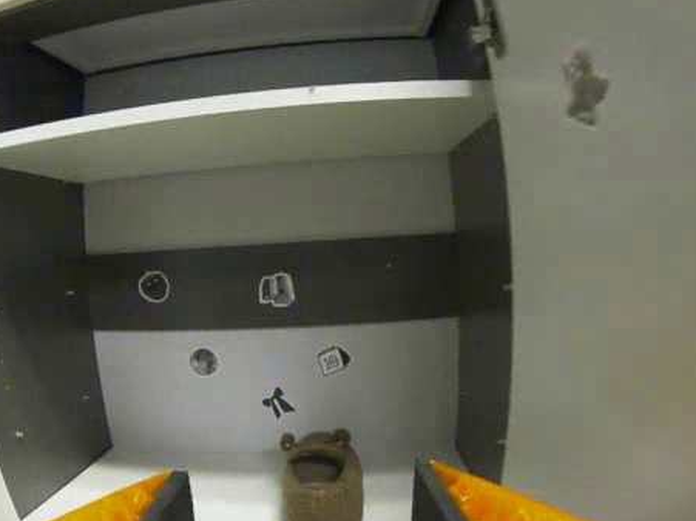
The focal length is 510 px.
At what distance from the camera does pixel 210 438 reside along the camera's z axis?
25.18 inches

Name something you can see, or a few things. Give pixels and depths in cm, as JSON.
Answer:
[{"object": "shelf", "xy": [226, 520], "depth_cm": 45.3}, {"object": "cabinet", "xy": [25, 304], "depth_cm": 46.1}]

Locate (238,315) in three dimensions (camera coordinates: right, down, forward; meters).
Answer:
(-0.143, 0.083, 0.634)

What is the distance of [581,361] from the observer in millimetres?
262

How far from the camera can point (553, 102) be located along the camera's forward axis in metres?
0.268

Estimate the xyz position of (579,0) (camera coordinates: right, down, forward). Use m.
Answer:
(0.127, -0.152, 0.205)

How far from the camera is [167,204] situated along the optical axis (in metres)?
0.627

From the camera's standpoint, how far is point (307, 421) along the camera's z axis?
2.098ft

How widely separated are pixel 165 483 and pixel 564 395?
24.5cm

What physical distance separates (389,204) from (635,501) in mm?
501

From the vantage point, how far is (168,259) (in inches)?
24.80

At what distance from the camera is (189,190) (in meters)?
0.627

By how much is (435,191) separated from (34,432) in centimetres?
59.3

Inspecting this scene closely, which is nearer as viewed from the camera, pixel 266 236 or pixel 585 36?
pixel 585 36

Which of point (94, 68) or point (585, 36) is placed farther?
point (94, 68)

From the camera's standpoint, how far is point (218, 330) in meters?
0.634

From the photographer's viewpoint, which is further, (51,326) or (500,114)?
(51,326)

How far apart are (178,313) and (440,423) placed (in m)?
0.398
